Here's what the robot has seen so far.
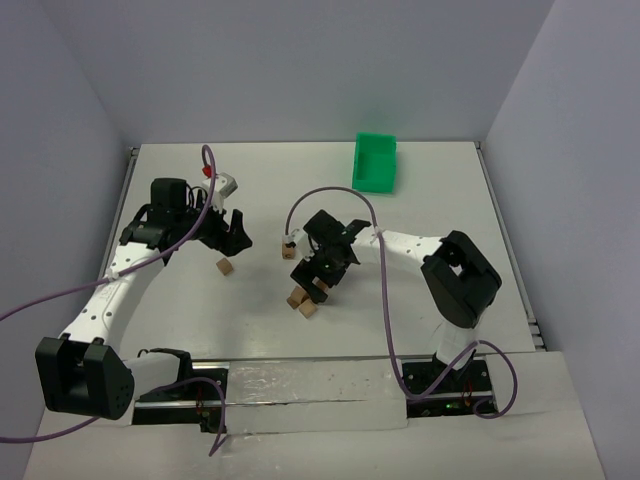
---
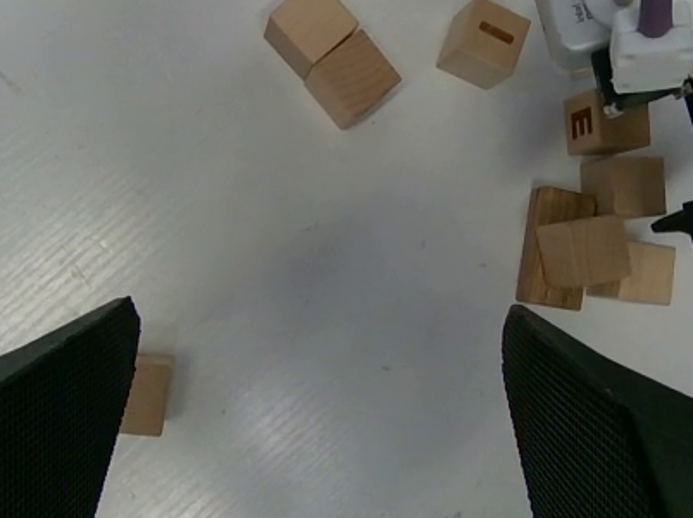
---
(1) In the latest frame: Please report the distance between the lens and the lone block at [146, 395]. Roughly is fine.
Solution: The depth is 280 mm.
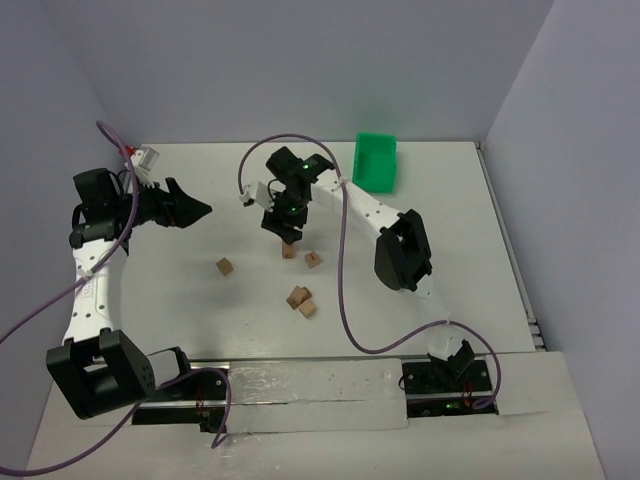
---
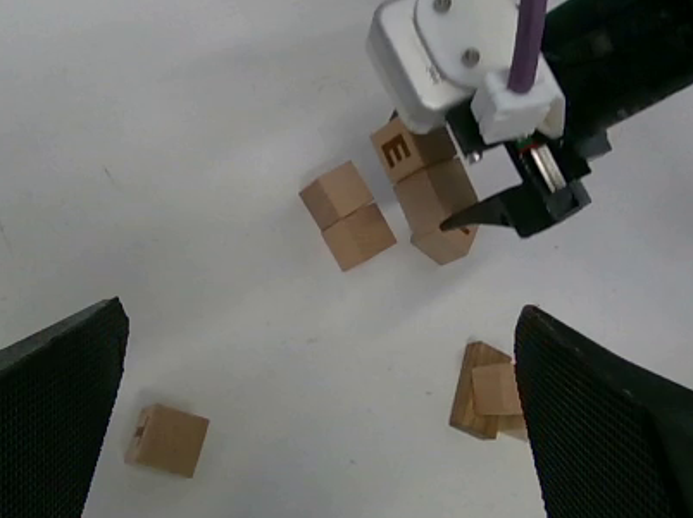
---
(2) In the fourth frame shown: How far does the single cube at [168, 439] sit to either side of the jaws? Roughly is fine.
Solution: Approximately 81 mm left.
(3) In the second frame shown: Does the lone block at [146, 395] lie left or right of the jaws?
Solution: For the lone block at [146, 395], it's left.
